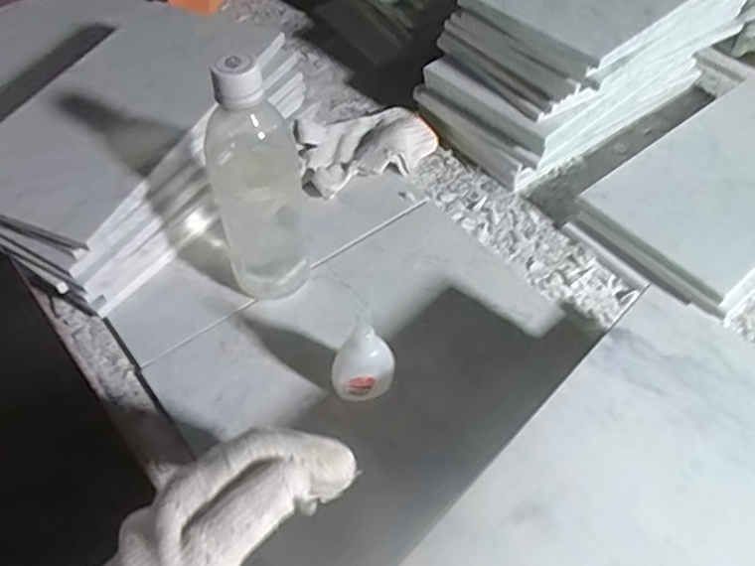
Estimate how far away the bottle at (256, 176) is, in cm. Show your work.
Edge pixels: (224, 56), (286, 295)
Actual size: about 18.4 cm
Size in pixels = sqrt((286 - 224)^2 + (295 - 56)^2) = 247 px
Focal length: about 620 px
Depth = focal length * actual size / size in pixels = 620 * 18.4 / 247 = 46.2 cm
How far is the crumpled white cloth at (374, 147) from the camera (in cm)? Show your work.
Edge pixels: (300, 161), (436, 136)
Actual size: about 14.1 cm
Size in pixels = sqrt((436 - 300)^2 + (161 - 136)^2) = 138 px
Depth = focal length * actual size / size in pixels = 620 * 14.1 / 138 = 63.3 cm
